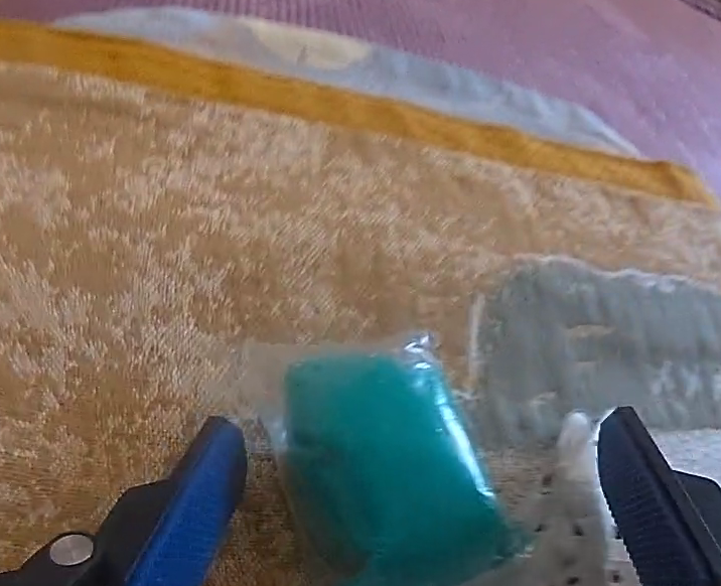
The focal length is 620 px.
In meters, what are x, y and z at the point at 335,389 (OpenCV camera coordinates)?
(-0.005, 0.020, 0.127)

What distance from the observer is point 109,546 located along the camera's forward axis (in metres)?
0.076

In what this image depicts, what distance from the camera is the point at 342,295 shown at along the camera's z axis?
16.1 cm

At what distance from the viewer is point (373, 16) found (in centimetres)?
65.7

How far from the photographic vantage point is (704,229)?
248 mm

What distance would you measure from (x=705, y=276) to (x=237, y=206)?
18.6cm

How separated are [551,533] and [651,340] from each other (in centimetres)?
10.0

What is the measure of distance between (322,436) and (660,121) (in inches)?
33.58

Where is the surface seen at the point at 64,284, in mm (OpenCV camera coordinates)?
(-68, -1, 130)

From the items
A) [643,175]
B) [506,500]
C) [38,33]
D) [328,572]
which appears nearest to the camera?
[328,572]

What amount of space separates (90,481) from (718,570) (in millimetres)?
112

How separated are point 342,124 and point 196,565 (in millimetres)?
154

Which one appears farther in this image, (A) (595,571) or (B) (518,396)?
(B) (518,396)

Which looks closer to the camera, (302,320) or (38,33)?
(302,320)

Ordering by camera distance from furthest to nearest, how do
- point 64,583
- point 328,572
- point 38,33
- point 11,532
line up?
point 38,33 → point 328,572 → point 11,532 → point 64,583

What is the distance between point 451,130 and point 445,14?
585mm

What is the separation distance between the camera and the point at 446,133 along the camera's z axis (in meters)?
0.223

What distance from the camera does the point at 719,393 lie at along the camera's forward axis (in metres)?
0.197

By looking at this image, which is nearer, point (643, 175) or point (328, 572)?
point (328, 572)

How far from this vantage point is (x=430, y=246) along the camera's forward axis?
18.3 centimetres

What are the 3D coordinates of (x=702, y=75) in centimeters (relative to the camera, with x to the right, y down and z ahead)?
(68.2, -44.0, 105.5)

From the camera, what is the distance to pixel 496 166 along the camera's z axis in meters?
0.222

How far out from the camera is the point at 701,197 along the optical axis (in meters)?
0.267
